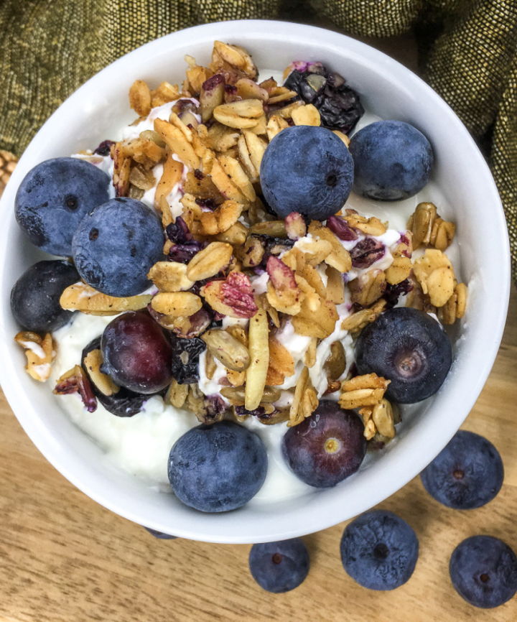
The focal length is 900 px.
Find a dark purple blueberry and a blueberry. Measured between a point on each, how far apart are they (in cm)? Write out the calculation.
Dark purple blueberry: pixel (217, 467), depth ~ 15.8 cm
Blueberry: pixel (58, 201), depth ~ 15.8 cm
Difference across the image ~ 5.4 cm
Depth difference = 15.8 - 15.8 = 0.0 cm
Total distance = sqrt(difference across the image**2 + depth difference**2) = sqrt(5.4**2 + 0.0**2) = 5.4 cm
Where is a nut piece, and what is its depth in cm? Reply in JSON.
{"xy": [257, 360], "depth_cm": 15.2}
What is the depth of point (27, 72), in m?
0.199
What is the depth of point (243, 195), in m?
0.157
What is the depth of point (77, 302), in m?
0.160
